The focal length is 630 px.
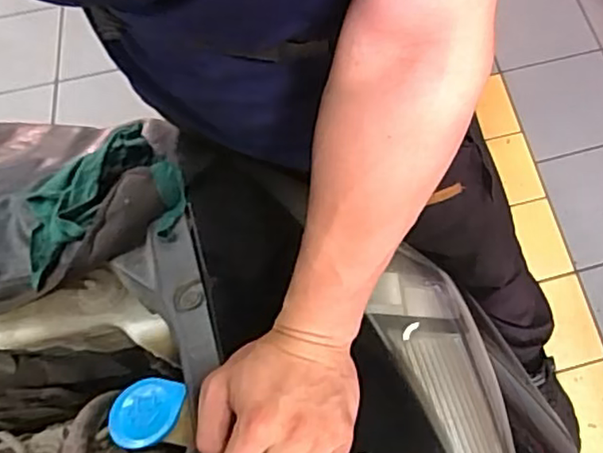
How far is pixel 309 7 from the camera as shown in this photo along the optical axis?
1.353 feet

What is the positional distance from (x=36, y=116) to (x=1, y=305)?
4.397ft

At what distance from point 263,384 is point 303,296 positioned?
0.065 metres

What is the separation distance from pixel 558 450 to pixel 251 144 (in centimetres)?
45.9

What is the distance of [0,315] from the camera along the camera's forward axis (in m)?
0.792

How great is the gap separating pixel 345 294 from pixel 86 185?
1.259 feet

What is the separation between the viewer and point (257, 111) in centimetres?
59.1

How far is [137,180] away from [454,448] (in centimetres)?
40.9

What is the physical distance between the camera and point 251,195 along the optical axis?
722mm

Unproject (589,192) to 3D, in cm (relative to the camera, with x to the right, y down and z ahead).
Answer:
(73.0, -8.1, 147.0)

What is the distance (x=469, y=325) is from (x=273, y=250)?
0.213 m

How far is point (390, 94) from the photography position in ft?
1.154

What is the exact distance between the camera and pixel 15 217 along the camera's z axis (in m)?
0.782

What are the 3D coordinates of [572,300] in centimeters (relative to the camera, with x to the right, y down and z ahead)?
(62.5, 17.4, 136.3)

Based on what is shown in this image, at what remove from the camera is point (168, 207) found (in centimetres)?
70.4

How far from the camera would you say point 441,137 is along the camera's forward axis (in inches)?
14.28

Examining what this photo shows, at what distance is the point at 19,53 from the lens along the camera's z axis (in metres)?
2.105

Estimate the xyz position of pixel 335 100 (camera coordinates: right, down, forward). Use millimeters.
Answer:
(23, -77, 383)
